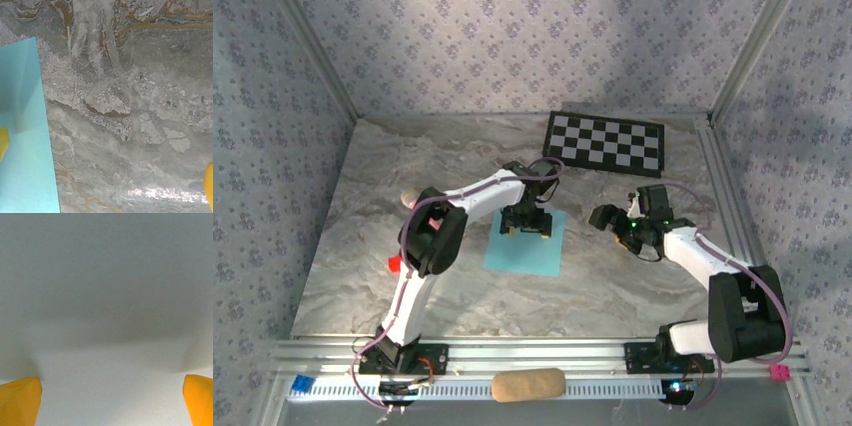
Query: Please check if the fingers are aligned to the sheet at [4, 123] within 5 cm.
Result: No
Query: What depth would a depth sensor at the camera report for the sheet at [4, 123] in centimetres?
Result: Depth: 24.8 cm.
